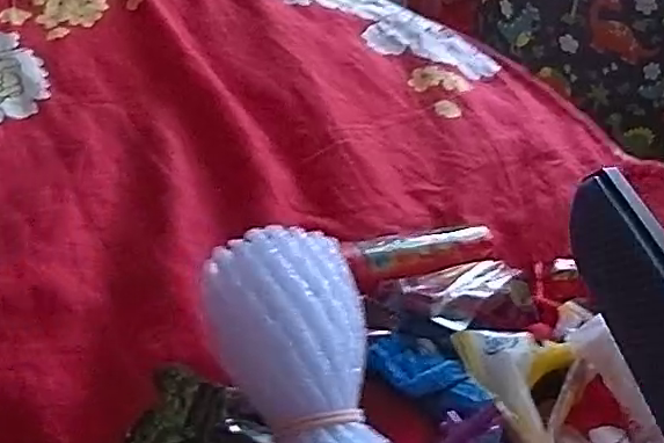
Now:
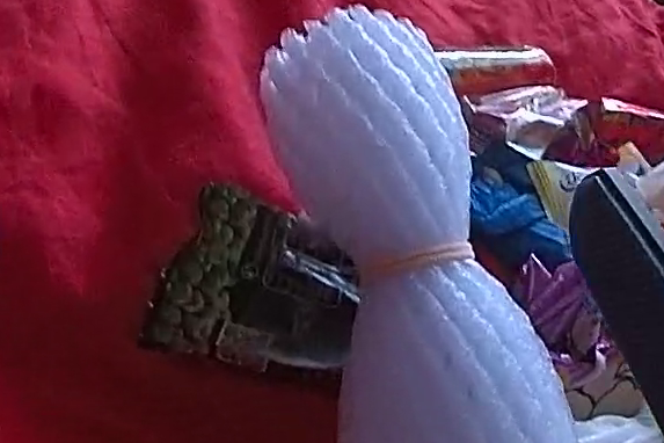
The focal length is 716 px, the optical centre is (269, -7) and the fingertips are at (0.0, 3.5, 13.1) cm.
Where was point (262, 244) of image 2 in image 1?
[202, 411]
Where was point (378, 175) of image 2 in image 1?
[277, 361]
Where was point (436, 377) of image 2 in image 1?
out of view
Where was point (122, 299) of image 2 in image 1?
out of view
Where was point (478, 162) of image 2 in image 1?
[402, 338]
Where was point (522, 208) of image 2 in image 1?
[443, 372]
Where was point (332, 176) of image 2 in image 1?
[246, 361]
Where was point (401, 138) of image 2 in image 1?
[296, 332]
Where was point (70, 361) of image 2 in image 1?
out of view
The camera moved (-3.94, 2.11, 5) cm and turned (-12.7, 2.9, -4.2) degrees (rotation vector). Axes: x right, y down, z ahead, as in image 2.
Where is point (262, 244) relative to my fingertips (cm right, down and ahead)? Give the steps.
Match in image 1: (202, 411)
Lens distortion: too large to triangulate
Depth by eye ≈ 17.9 cm
Right of the camera ≈ -0.2 cm
Down from the camera ≈ 6.5 cm
Offset = (right, down, depth) - fingertips = (-0.2, 6.5, 17.9) - (0.0, 3.5, 13.1) = (-0.2, 3.0, 4.8) cm
Between the fingers? no
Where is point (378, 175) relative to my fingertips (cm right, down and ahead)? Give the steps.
Match in image 1: (277, 361)
Lens distortion: large, but it has little effect on this depth
Corrected for the turn = (277, 361) rotated by (12.7, -2.9, 4.2) degrees = (222, 177)
Shift in x = 222 - 378 = -156 px
Pixels from centre = 222 - 269 = -47 px
Depth = (focal length * move right - pixels from centre * move ahead) / shift = (716 * (-3.94) - (-47) * 5) / (-156) = (-2821.04 - (-235)) / (-156) = -2586.04 / (-156) = 16.6 cm
Right of the camera = (x - centre x) * depth / focal length = (378 - 269) * 16.6 / 716 = 2.5 cm
Down from the camera = (y - centre y) * depth / focal length = (175 - (-7)) * 16.6 / 716 = 4.2 cm
Offset = (right, down, depth) - fingertips = (2.5, 4.2, 16.6) - (0.0, 3.5, 13.1) = (2.5, 0.7, 3.5) cm
Between the fingers? no
